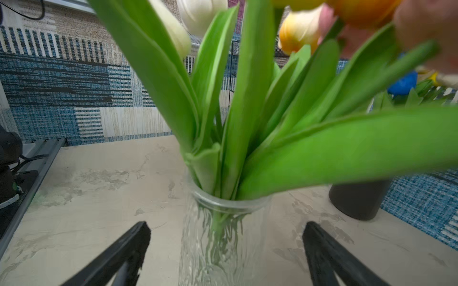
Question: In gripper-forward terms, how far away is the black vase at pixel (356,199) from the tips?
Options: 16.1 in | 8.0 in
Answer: 8.0 in

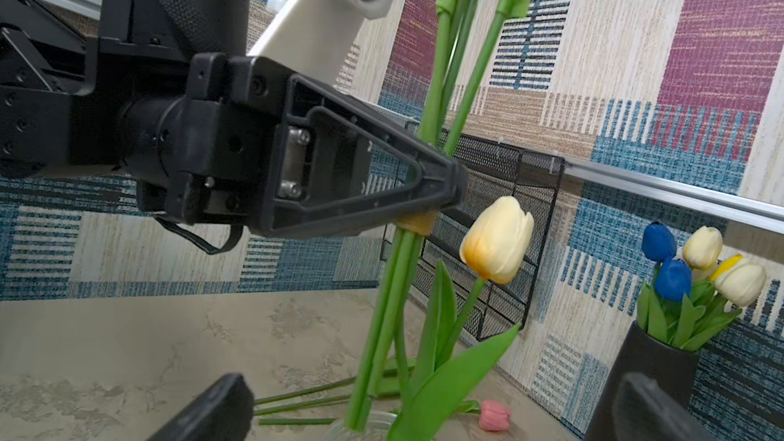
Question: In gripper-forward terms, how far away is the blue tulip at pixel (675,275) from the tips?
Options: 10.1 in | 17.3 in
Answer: 10.1 in

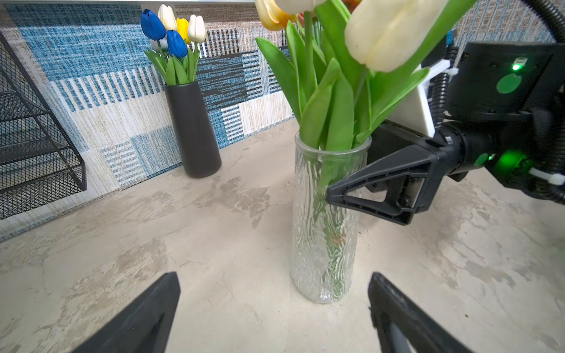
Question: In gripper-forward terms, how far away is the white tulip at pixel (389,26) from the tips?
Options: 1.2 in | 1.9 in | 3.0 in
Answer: 1.9 in

